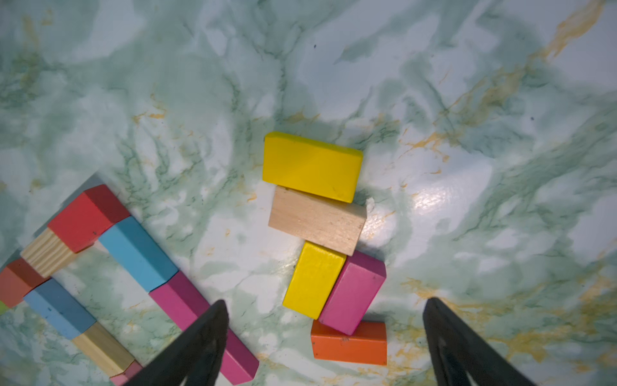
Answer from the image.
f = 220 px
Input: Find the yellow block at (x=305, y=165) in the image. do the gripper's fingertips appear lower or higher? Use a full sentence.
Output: In the image, the gripper's fingertips appear lower than the yellow block at (x=305, y=165).
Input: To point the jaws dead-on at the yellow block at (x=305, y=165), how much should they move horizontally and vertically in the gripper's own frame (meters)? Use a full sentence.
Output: To line the gripper up with the yellow block at (x=305, y=165) in its own frame, it should move 0.010 meters to the left and 0.043 meters up.
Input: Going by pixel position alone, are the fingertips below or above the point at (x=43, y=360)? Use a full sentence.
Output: The fingertips appear above the point at (x=43, y=360) in the picture.
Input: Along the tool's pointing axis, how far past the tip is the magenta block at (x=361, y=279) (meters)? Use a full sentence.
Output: Counting only the direction the gripper points, the magenta block at (x=361, y=279) is ahead of the jaw tips by 0.045 meters.
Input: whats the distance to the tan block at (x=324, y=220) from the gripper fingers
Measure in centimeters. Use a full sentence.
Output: Measured from the fingertips, the tan block at (x=324, y=220) is 5.3 centimeters away.
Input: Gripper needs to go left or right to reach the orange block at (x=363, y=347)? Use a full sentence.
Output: To bring the tool in line with the orange block at (x=363, y=347), nudge it right.
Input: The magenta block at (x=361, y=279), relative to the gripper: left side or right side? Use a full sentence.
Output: From the hand's current position, the magenta block at (x=361, y=279) is to the right.
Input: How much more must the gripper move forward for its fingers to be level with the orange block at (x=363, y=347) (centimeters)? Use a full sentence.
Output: In the gripper's forward direction, the gap from the tips to the orange block at (x=363, y=347) measures 3.7 centimeters.
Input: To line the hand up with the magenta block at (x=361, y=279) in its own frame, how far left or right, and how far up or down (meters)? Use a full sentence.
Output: To line the gripper up with the magenta block at (x=361, y=279) in its own frame, it should move 0.027 meters to the right and 0.030 meters down.
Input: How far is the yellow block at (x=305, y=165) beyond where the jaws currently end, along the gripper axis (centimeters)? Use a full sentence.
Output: Counting only the direction the gripper points, the yellow block at (x=305, y=165) is ahead of the jaw tips by 5.7 centimeters.
